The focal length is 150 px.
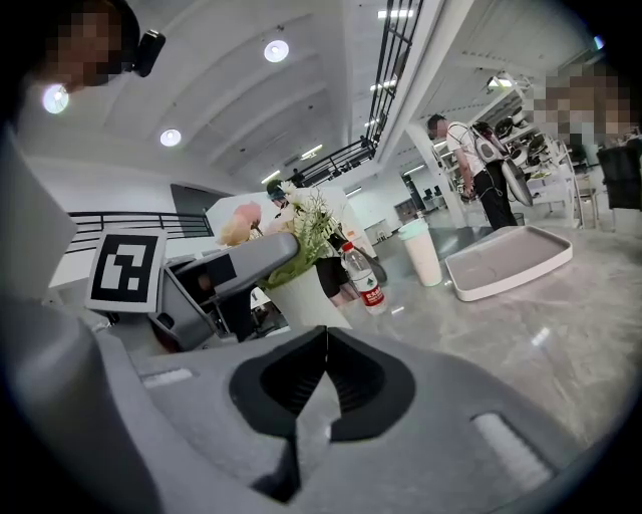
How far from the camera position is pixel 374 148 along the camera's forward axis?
4.706m

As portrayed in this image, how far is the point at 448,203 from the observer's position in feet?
8.280

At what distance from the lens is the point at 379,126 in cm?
367.3

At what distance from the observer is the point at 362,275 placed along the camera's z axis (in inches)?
16.19

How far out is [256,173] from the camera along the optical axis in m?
7.015

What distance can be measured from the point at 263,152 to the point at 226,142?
5.999ft

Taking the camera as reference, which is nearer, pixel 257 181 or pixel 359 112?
pixel 359 112

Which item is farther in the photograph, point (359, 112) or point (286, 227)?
point (359, 112)

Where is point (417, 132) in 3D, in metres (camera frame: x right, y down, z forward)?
(1.875, -2.420, 2.283)

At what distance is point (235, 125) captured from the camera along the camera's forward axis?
13.224 ft

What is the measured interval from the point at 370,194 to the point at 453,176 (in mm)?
3397

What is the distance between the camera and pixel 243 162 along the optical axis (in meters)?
5.882

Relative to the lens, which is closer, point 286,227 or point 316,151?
point 286,227

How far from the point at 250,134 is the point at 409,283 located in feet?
23.374

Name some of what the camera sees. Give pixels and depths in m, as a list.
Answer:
- vase [302,296]: 0.179 m

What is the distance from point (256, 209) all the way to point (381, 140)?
480.6 cm

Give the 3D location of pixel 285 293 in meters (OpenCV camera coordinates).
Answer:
(-0.047, 0.050, 0.176)

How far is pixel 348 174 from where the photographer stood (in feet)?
16.384
